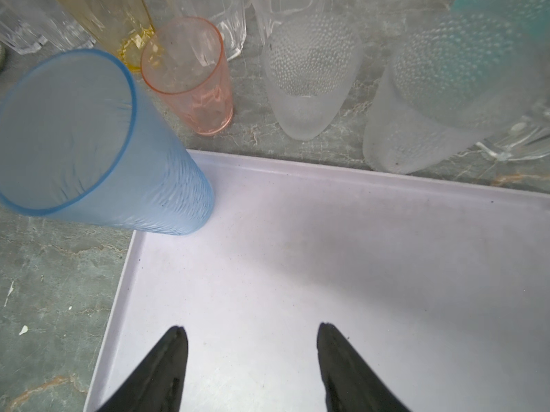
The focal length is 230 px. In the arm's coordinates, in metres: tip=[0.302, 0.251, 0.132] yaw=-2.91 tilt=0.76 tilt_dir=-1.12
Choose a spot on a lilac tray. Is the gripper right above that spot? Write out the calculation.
Lilac tray: pixel (356, 250)
Spot straight below the gripper: (274, 301)
Error right in the picture ≈ 0.075 m
Error up in the picture ≈ 0.042 m
Picture right, in the arm's axes = (cos(yaw), sin(yaw)) = (cos(-2.91), sin(-2.91)) = (-0.973, -0.230)
Picture up, in the arm's axes = (-sin(yaw), cos(yaw)) = (0.230, -0.973)
Move = error right · picture right + error up · picture up = 0.075 · (-0.973, -0.230) + 0.042 · (0.230, -0.973) = (-0.063, -0.058) m
New position = tip + move = (0.302, 0.251) + (-0.063, -0.058) = (0.239, 0.193) m
Length of the move = √((-0.063)² + (-0.058)²) = 0.086 m
Lined up (within 0.02 m)? 0.086 ≥ 0.02, so no
